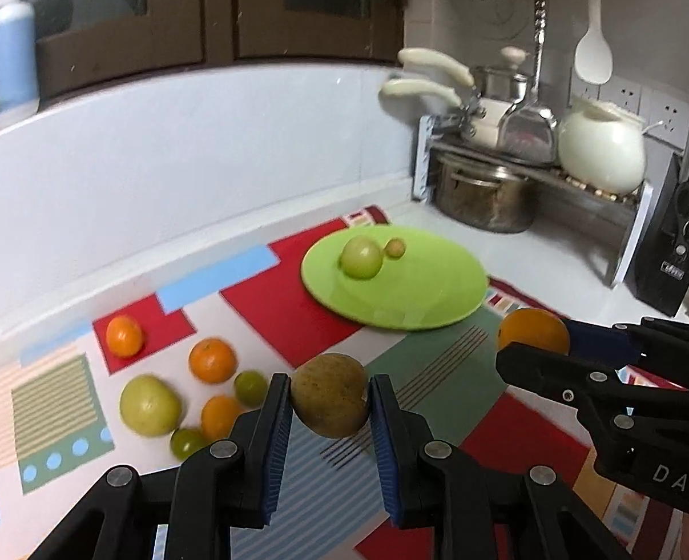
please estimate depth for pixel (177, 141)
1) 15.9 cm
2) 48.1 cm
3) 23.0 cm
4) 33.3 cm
4)
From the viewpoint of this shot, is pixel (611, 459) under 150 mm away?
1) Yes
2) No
1)
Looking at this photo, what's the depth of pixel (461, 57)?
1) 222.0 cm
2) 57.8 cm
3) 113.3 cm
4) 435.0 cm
2)
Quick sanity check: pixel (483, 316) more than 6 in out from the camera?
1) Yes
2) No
1)
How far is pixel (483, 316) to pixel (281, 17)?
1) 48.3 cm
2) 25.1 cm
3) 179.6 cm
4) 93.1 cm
1)
